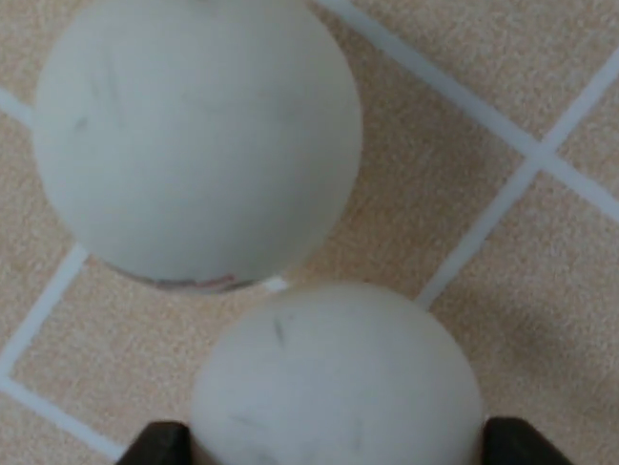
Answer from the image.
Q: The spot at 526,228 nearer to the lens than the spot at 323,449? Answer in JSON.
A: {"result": false}
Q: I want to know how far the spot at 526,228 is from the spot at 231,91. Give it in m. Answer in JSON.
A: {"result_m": 0.060}
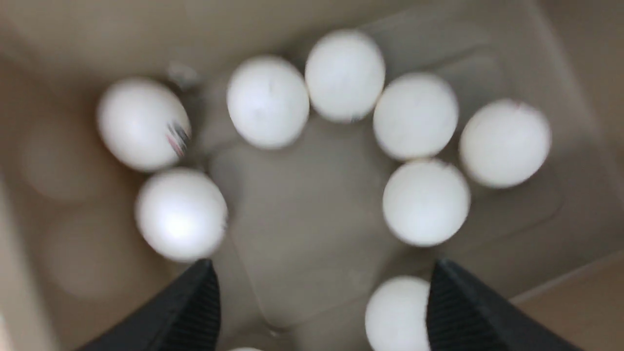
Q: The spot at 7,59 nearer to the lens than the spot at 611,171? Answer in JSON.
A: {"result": true}
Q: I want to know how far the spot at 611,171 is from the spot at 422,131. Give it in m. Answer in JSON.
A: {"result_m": 0.123}
